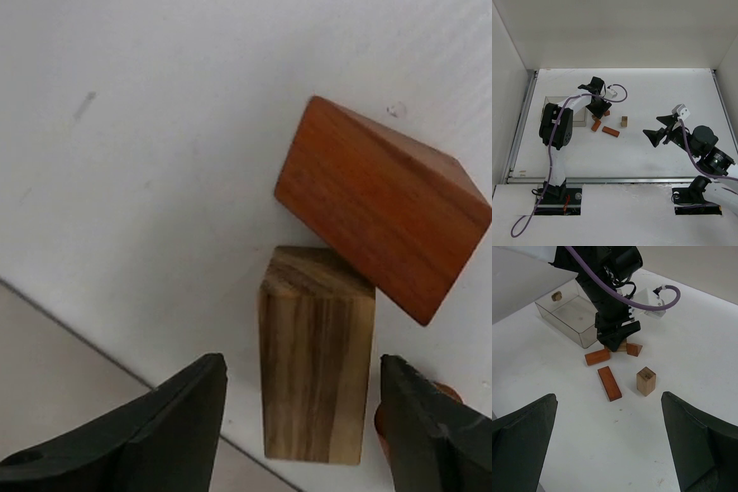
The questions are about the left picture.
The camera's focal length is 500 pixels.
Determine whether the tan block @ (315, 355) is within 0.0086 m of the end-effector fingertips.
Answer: No.
